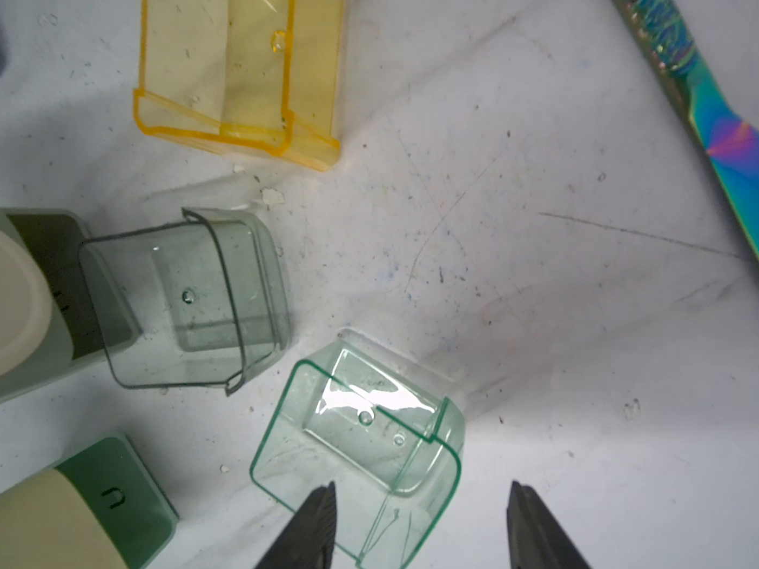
(1) Figure out the three-component gripper-frame offset to the yellow pencil sharpener.
Solution: Left by 0.064 meters, then up by 0.107 meters, then forward by 0.087 meters.
